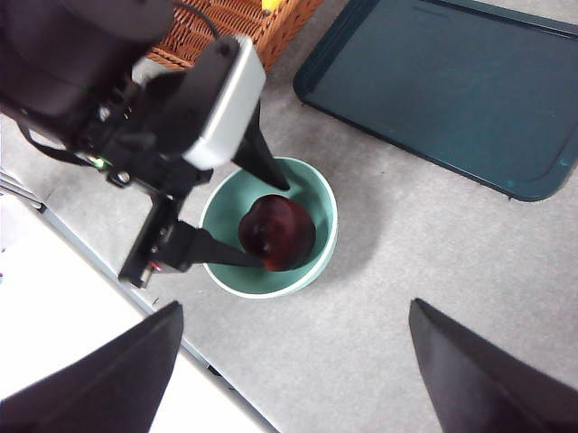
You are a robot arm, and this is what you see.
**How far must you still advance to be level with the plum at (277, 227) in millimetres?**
179

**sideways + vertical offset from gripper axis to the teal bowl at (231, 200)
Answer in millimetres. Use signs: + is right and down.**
[-56, 43]

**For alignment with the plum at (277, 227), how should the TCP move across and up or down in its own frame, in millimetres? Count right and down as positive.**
[-15, 48]

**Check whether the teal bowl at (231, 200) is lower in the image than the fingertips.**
no

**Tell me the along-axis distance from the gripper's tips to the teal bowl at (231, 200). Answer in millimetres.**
229

